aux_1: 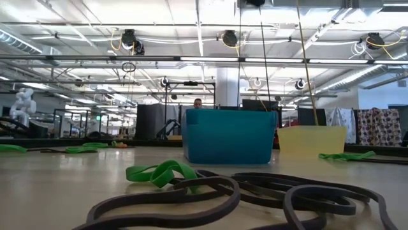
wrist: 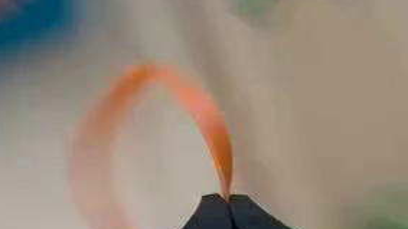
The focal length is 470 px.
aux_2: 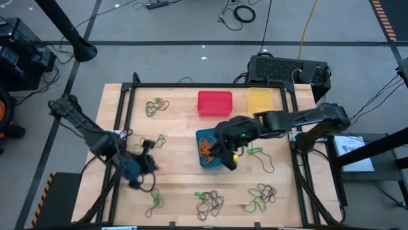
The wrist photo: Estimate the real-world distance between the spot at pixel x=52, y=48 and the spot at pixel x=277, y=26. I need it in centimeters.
16.1 centimetres
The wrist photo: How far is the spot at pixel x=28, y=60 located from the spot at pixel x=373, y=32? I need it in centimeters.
Estimated: 24.5 centimetres.
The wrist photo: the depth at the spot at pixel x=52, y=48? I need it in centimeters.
Its depth is about 33.6 centimetres.
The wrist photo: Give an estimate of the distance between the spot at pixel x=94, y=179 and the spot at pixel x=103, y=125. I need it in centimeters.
My estimate is 3.7 centimetres.
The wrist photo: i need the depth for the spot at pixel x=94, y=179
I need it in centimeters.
Its depth is about 30.5 centimetres.
